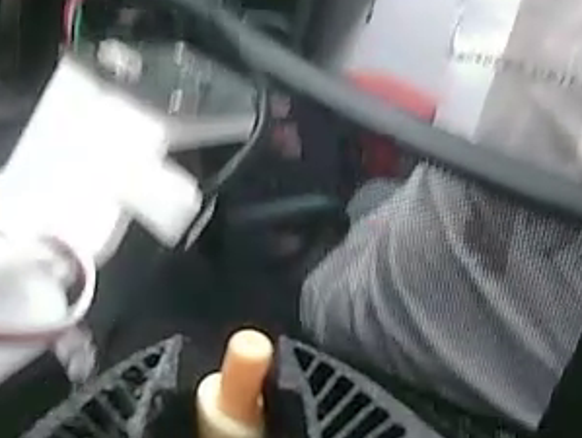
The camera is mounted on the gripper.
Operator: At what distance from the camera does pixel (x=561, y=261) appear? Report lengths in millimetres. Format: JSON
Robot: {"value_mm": 607}
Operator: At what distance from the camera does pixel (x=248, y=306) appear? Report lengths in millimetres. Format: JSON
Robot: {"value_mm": 645}
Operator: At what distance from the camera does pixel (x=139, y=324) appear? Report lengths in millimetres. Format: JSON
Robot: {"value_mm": 585}
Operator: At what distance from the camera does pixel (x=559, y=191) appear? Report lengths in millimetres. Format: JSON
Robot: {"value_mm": 533}
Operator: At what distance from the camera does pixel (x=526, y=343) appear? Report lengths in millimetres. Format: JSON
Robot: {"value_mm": 634}
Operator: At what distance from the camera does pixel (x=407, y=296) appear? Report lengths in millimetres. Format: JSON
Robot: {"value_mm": 684}
